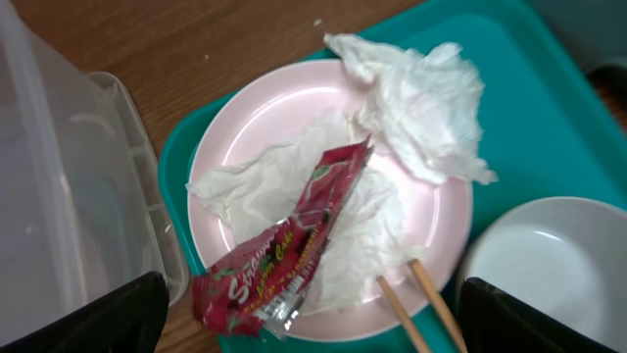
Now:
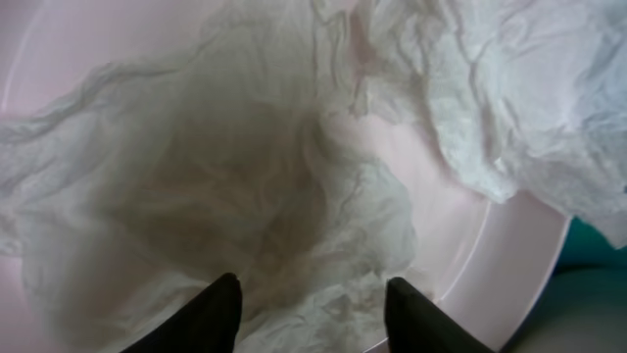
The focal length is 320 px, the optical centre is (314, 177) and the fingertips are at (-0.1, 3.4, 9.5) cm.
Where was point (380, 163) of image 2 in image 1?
[380, 173]
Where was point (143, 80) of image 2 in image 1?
[280, 149]
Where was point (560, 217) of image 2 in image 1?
[464, 182]
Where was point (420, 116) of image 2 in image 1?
[390, 149]
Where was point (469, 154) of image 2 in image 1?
[416, 163]
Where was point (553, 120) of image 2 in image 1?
[443, 140]
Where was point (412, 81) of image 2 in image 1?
[380, 134]
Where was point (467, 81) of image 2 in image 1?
[399, 130]
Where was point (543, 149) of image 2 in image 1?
[443, 152]
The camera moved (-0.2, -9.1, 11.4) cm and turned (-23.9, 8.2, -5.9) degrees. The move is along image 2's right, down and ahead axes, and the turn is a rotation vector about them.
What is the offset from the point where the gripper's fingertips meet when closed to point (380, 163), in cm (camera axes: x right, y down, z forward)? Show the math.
In image 1: (380, 173)
Lens distortion: small
Corrected for the turn = (380, 173) rotated by (23.9, -8.2, 5.9) degrees = (344, 37)
Shift in y = 37 - 163 = -126 px
Pixels from centre = 37 - 177 = -140 px
Depth = (focal length * move down - pixels from centre * move ahead) / shift = (320 * (-9.1) - (-140) * 11.4) / (-126) = (-2912 - (-1596)) / (-126) = -1316 / (-126) = 10.4 cm
Right of the camera = (x - centre x) * depth / focal length = (380 - 314) * 10.4 / 320 = 2.1 cm
Down from the camera = (y - centre y) * depth / focal length = (163 - 177) * 10.4 / 320 = -0.5 cm
From the fingertips = (right, down, depth) - fingertips = (2.1, -0.5, 10.4) - (-0.1, 3.4, 9.5) = (2.2, -3.9, 0.9) cm
Between the fingers? no
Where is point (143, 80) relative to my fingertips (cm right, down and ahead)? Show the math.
In image 1: (280, 149)
Lens distortion: small
Corrected for the turn = (280, 149) rotated by (23.9, -8.2, 5.9) degrees = (235, -10)
Shift in x = 235 - 143 = 92 px
Pixels from centre = 235 - 314 = -79 px
Depth = (focal length * move right - pixels from centre * move ahead) / shift = (320 * (-0.2) - (-79) * 11.4) / 92 = (-64 - (-900.6)) / 92 = 836.6 / 92 = 9.1 cm
Right of the camera = (x - centre x) * depth / focal length = (143 - 314) * 9.1 / 320 = -4.9 cm
Down from the camera = (y - centre y) * depth / focal length = (80 - 177) * 9.1 / 320 = -2.8 cm
From the fingertips = (right, down, depth) - fingertips = (-4.9, -2.8, 9.1) - (-0.1, 3.4, 9.5) = (-4.8, -6.2, -0.4) cm
Between the fingers? no
